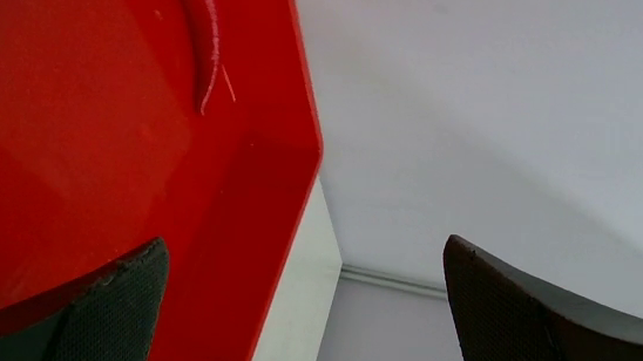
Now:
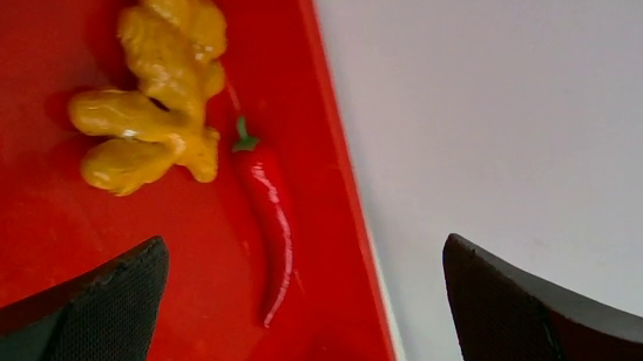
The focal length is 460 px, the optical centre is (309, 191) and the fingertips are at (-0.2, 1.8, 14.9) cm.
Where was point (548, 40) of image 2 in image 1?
out of view
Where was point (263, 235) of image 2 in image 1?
[184, 6]
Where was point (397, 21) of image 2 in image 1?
out of view
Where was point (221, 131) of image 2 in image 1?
out of view
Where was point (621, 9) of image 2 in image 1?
out of view
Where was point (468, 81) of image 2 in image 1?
out of view
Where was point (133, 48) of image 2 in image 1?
out of view
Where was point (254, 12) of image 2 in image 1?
out of view
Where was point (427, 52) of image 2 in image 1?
out of view
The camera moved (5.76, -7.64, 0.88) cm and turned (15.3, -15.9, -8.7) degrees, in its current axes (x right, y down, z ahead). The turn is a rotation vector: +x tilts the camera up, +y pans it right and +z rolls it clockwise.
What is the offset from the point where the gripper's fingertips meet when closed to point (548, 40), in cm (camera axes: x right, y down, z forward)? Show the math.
Same point in image 1: out of view, so can't triangulate
Depth ≈ 30.7 cm
Right of the camera ≈ 16.2 cm
Down from the camera ≈ -10.2 cm
Offset = (right, down, depth) − fingertips = (16.2, -10.2, 30.7) − (-0.2, 1.8, 14.9) = (16.4, -12.0, 15.8) cm
Would the fingertips close on that exact spot? no
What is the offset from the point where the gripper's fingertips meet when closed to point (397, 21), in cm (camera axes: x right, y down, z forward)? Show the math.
Same point in image 1: out of view, so can't triangulate
Depth ≈ 35.9 cm
Right of the camera = (x − centre x) × depth / focal length = (397 − 309) × 35.9 / 460 = 6.9 cm
Down from the camera = (y − centre y) × depth / focal length = (21 − 191) × 35.9 / 460 = -13.3 cm
Offset = (right, down, depth) − fingertips = (6.9, -13.3, 35.9) − (-0.2, 1.8, 14.9) = (7.1, -15.1, 21.0) cm
Would the fingertips close on that exact spot? no
